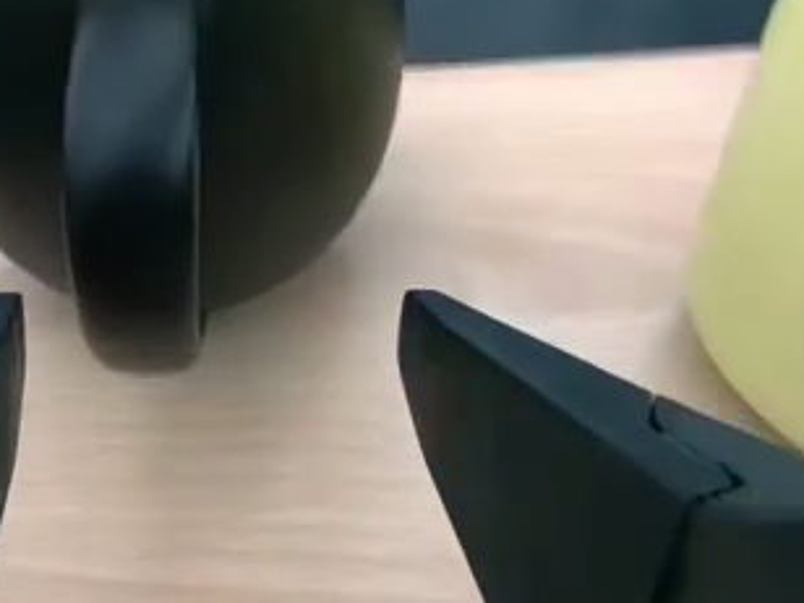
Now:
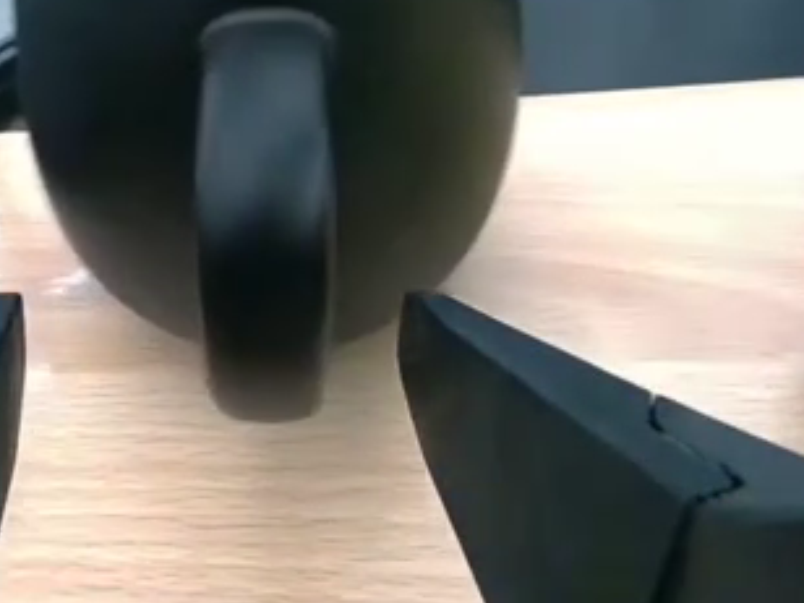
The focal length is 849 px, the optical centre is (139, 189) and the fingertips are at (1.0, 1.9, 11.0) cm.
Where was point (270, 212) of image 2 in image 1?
[137, 167]
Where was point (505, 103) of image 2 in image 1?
[387, 68]
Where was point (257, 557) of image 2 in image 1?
[145, 513]
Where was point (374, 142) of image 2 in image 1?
[252, 101]
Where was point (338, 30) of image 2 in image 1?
out of view
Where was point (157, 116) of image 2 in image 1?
[38, 70]
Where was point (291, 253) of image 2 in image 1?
[158, 206]
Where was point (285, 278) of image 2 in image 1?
[154, 230]
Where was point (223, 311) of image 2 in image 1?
[93, 264]
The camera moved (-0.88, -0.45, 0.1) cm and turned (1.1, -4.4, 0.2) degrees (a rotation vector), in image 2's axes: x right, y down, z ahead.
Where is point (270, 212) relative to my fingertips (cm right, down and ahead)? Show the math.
Same point in image 1: (137, 167)
Lens distortion: small
Without the rotation = (137, 167) rotated by (-1.1, 4.4, -0.2) degrees = (202, 183)
Parallax in x = 202 − 270 = -68 px
Pixels from centre = 202 − 139 = 63 px
Depth = (focal length × move right − pixels from centre × move ahead) ÷ parallax = (849 × (-0.88) − 63 × 0.1) ÷ (-68) = (-747.12 − 6.3) ÷ (-68) = -753.42 ÷ (-68) = 11.1 cm
Right of the camera = (x − centre x) × depth ÷ focal length = (270 − 139) × 11.1 ÷ 849 = 1.7 cm
Down from the camera = (y − centre y) × depth ÷ focal length = (212 − 189) × 11.1 ÷ 849 = 0.3 cm
Offset = (right, down, depth) − fingertips = (1.7, 0.3, 11.1) − (1.0, 1.9, 11.0) = (0.7, -1.6, 0.1) cm
Between the fingers? maybe
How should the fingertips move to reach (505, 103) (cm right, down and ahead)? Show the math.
Same point in image 1: (387, 68)
Lens distortion: small
Without the rotation = (387, 68) rotated by (-1.1, 4.4, -0.2) degrees = (458, 81)
Parallax in x = 458 − 505 = -47 px
Pixels from centre = 458 − 139 = 319 px
Depth = (focal length × move right − pixels from centre × move ahead) ÷ parallax = (849 × (-0.88) − 319 × 0.1) ÷ (-47) = (-747.12 − 31.9) ÷ (-47) = -779.02 ÷ (-47) = 16.6 cm
Right of the camera = (x − centre x) × depth ÷ focal length = (505 − 139) × 16.6 ÷ 849 = 7.2 cm
Down from the camera = (y − centre y) × depth ÷ focal length = (103 − 189) × 16.6 ÷ 849 = -1.7 cm
Offset = (right, down, depth) − fingertips = (7.2, -1.7, 16.6) − (1.0, 1.9, 11.0) = (6.2, -3.6, 5.6) cm
Between the fingers? no
